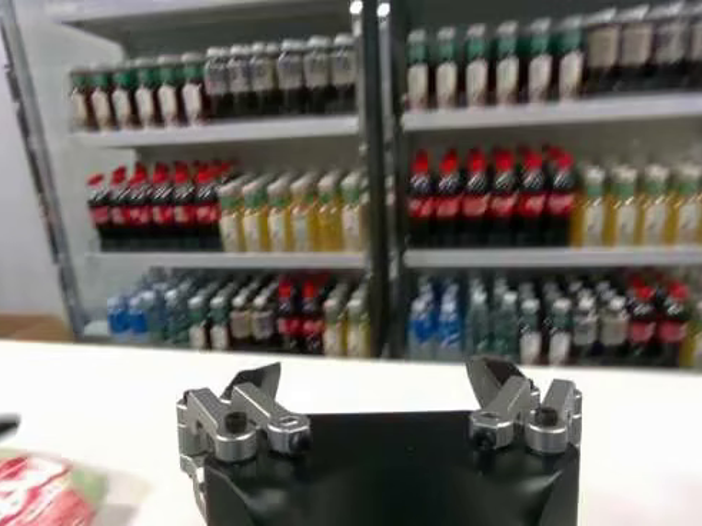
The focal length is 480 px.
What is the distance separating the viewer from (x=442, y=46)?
3.887ft

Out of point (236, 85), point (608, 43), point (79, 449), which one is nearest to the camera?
point (79, 449)

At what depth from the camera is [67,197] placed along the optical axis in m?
2.185

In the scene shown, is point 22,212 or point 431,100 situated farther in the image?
point 22,212

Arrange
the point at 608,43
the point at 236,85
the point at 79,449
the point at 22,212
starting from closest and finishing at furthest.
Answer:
the point at 79,449 → the point at 608,43 → the point at 236,85 → the point at 22,212

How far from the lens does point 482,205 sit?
4.000 feet

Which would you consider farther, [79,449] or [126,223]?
[126,223]

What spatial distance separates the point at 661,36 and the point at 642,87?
0.370 ft

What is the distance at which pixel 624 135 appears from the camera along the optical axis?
4.585 feet

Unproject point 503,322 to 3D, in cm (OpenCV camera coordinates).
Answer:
(41.0, 15.9, 125.6)

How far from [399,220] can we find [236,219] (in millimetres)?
469

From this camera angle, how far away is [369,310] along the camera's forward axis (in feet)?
4.372

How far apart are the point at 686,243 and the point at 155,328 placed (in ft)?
4.933

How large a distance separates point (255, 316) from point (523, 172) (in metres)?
0.849

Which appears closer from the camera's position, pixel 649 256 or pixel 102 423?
pixel 102 423

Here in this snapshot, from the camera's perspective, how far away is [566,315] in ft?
4.015

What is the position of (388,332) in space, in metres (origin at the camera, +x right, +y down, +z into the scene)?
(0.104, 0.192, 1.314)

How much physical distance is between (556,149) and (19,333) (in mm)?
2561

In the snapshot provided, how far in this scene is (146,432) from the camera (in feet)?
1.581

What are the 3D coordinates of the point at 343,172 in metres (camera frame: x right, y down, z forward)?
(-0.020, -0.268, 1.409)

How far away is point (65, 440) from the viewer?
0.479 metres

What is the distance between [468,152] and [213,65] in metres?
0.776

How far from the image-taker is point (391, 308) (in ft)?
4.146
